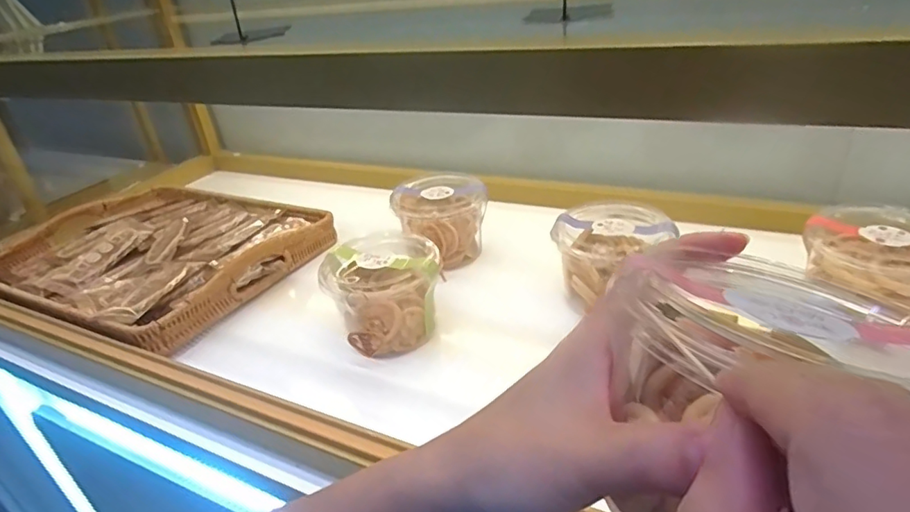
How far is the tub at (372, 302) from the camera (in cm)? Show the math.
Opposite edges: (379, 231), (379, 357)
Physical size ≈ 12.6 cm
Apparent size = 357 - 231 = 126 px
Focal length ≈ 530 px
Distance from the camera = focal length × physical size / apparent size = 530 × 12.6 / 126 = 53.0 cm
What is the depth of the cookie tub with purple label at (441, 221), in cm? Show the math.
Opposite edges: (389, 201), (487, 201)
Physical size ≈ 12.4 cm
Apparent size = 487 - 389 = 98 px
Distance from the camera = focal length × physical size / apparent size = 530 × 12.4 / 98 = 67.1 cm
